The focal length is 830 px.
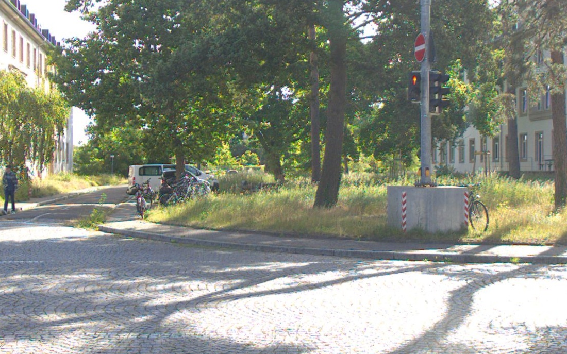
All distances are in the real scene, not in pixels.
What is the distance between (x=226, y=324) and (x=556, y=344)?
3037mm

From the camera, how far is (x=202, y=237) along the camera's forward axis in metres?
18.7

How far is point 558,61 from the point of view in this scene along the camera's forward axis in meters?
19.7

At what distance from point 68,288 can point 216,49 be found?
11.6 meters

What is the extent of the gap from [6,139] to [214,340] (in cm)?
4204

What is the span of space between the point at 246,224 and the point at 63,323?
12.2 metres

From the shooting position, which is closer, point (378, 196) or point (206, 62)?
point (206, 62)

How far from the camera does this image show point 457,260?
49.9ft

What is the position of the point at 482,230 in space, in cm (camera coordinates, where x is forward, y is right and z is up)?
(1766, 413, -106)

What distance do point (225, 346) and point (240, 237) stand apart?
11308mm

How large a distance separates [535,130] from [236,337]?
6339 centimetres

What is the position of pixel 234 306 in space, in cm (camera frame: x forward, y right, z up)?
(910, -54, -135)

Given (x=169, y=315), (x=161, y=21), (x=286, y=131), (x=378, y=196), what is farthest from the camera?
(x=286, y=131)

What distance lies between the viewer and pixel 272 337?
7615mm

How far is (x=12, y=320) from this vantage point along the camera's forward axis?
329 inches

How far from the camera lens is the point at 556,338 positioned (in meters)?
7.71

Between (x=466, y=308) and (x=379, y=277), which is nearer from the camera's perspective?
(x=466, y=308)

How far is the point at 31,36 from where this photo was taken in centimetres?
6508

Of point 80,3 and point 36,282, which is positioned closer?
point 36,282

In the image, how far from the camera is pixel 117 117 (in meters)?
36.1

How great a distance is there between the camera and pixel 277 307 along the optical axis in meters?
9.22

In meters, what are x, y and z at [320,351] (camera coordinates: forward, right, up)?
(7.15, 0.31, -1.42)

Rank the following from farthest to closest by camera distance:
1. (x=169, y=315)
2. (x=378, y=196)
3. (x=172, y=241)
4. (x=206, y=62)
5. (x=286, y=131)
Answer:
(x=286, y=131) > (x=378, y=196) > (x=206, y=62) > (x=172, y=241) > (x=169, y=315)
